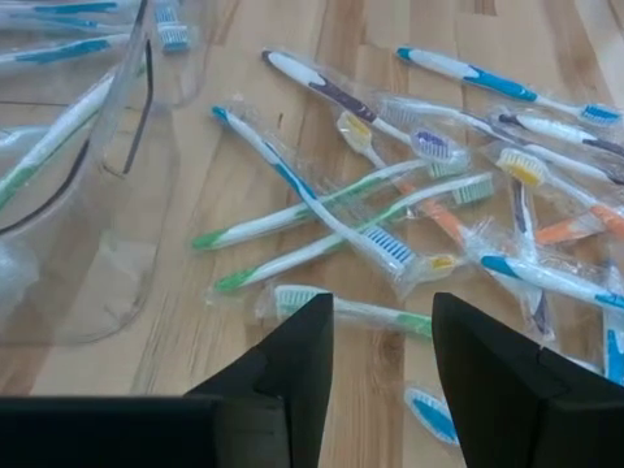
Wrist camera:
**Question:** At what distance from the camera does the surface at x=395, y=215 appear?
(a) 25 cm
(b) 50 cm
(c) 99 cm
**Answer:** (a)

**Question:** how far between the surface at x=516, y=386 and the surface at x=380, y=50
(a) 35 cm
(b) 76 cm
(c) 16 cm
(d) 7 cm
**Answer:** (a)

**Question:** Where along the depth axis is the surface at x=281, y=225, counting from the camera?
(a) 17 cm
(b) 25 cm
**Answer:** (b)

